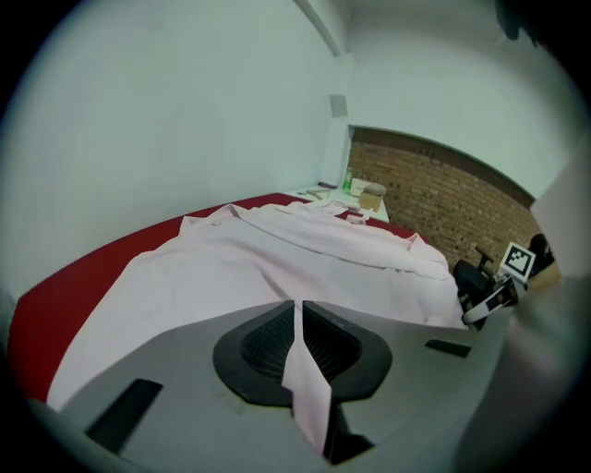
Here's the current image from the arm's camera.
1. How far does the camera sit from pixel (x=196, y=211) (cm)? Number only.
43.1
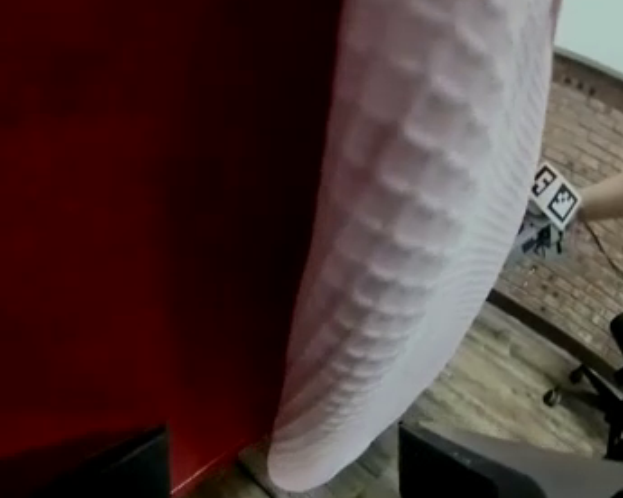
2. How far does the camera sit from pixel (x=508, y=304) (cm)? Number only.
142.6
